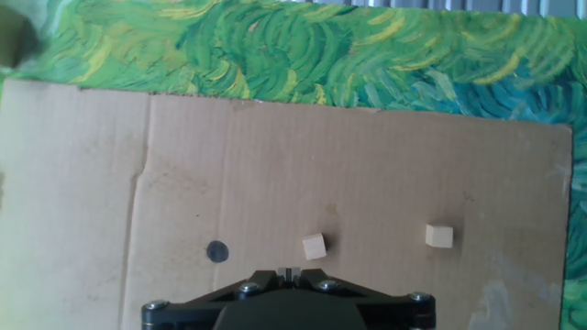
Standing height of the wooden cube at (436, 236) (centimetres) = 2.0
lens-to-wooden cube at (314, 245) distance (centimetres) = 39.9
